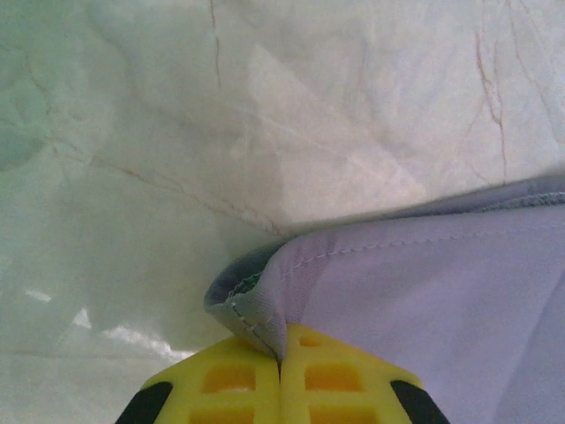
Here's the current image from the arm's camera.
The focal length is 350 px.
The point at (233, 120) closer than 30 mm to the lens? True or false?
false

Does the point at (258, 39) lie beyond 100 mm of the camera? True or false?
false

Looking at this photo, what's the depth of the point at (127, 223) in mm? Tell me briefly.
In this image, the depth of the point at (127, 223) is roughly 74 mm.

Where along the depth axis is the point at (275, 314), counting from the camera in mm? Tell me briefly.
Measured from the camera, the point at (275, 314) is 73 mm away.

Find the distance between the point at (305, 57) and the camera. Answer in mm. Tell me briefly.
The depth of the point at (305, 57) is 71 mm.

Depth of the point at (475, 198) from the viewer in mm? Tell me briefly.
The point at (475, 198) has a depth from the camera of 96 mm.

